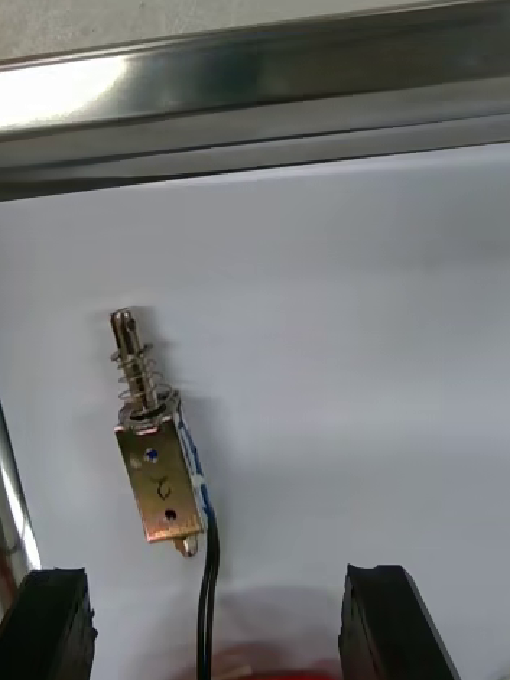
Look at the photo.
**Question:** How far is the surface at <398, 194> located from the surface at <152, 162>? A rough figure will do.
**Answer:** about 5 cm

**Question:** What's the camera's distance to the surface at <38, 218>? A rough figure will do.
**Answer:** about 12 cm

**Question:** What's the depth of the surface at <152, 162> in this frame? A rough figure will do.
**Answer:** about 11 cm

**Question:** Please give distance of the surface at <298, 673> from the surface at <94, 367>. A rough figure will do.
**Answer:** about 9 cm

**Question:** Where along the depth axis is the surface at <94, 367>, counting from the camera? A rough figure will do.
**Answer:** about 13 cm

